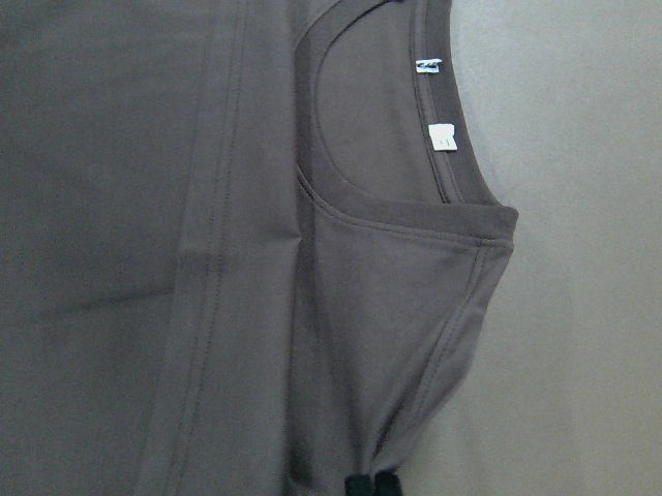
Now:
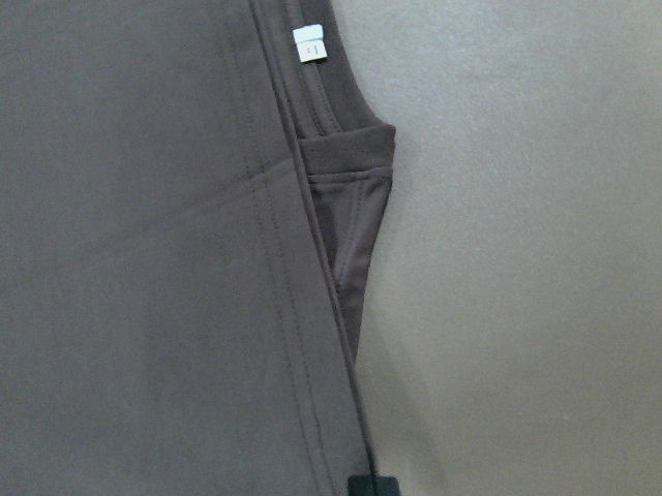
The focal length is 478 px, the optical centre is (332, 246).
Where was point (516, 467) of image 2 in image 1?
out of view
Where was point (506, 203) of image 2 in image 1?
out of view
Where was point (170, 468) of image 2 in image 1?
out of view
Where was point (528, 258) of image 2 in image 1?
out of view
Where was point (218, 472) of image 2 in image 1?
out of view
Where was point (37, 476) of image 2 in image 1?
out of view
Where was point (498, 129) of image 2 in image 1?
out of view
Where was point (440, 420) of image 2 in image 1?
out of view
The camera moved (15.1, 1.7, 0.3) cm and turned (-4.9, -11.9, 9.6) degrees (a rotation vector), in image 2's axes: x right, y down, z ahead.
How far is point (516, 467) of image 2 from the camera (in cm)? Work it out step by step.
In image 1: out of view, so can't triangulate
Estimated depth ≈ 16.4 cm
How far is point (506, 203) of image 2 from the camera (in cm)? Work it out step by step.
In image 1: out of view, so can't triangulate
Estimated depth ≈ 18.8 cm
